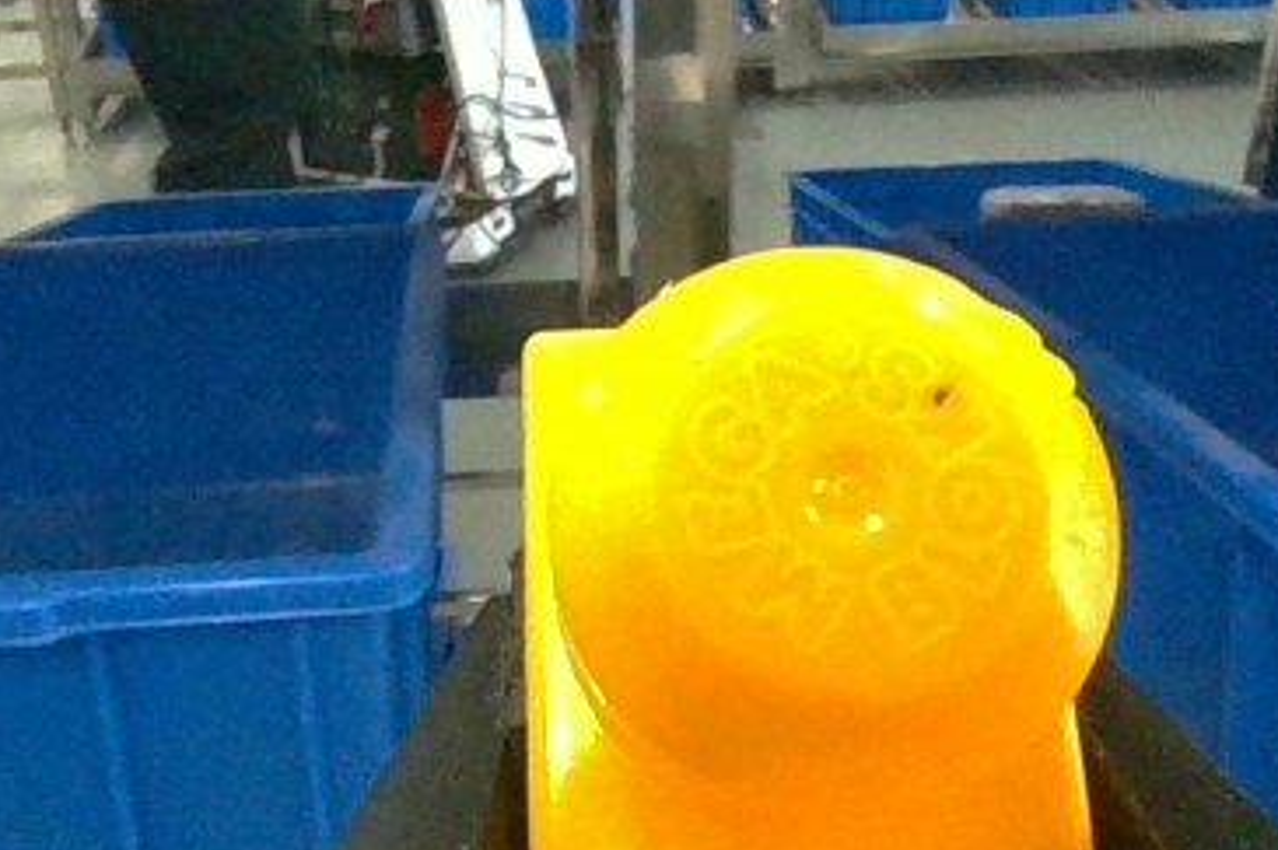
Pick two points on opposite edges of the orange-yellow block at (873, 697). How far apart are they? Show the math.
Real size ≈ 2.8 cm
Opposite edges: (523, 704), (1080, 694)
Apparent size = √((1080 - 523)² + (704 - 694)²) = 557 px
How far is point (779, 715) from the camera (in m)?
0.066
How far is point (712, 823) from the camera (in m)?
0.071
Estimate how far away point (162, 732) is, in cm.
46.4
